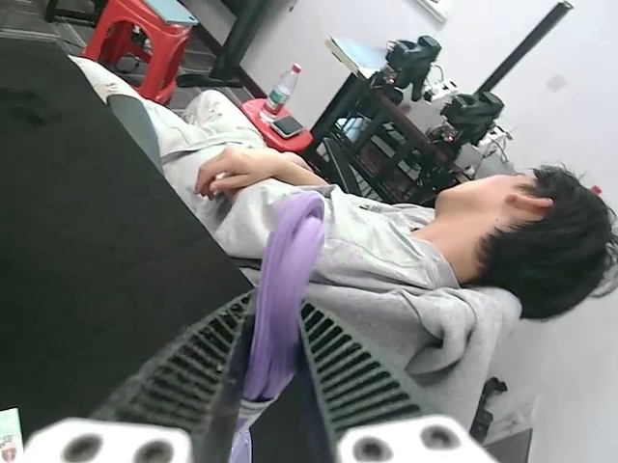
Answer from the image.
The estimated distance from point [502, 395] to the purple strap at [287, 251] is 145.1 centimetres.
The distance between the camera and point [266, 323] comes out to 11.6 centimetres.
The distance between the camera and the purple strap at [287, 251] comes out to 11.7 centimetres.
